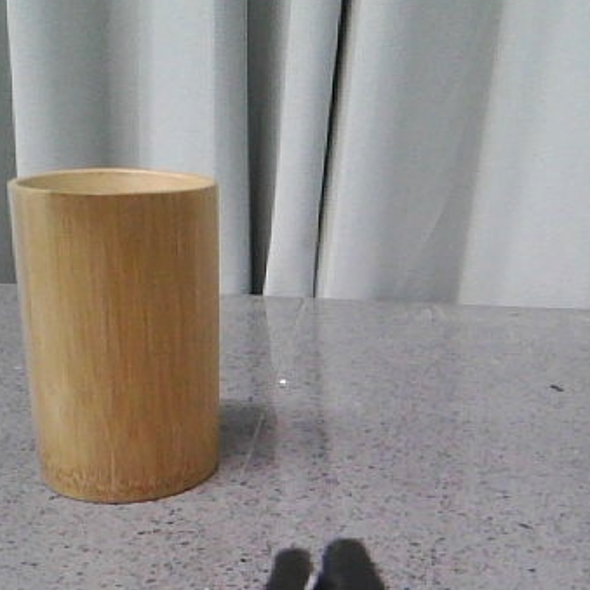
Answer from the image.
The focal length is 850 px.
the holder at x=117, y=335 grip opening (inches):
3.1
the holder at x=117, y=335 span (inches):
5.9
